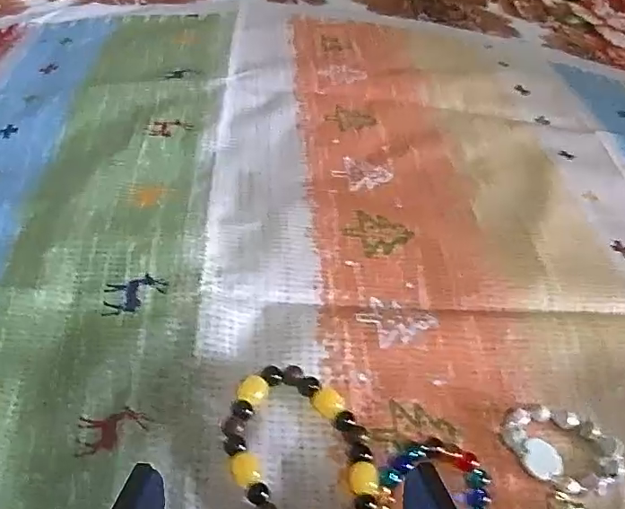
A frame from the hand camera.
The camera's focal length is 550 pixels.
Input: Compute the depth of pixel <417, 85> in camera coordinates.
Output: 19.3 in.
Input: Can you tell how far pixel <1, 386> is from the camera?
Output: 9.1 in.
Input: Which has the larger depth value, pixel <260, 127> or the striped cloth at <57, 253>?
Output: Pixel <260, 127>.
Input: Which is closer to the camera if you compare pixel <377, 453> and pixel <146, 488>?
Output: Pixel <146, 488>.
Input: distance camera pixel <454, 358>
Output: 11.0 in.
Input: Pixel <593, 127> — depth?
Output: 19.8 in.
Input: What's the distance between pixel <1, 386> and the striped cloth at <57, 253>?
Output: 3.6 in.
